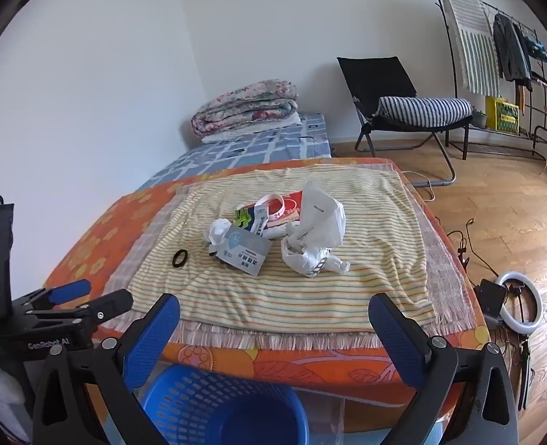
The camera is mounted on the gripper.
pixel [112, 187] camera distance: 0.89 m
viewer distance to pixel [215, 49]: 1.50 m
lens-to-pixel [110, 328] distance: 0.29 m
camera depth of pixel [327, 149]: 0.81 m
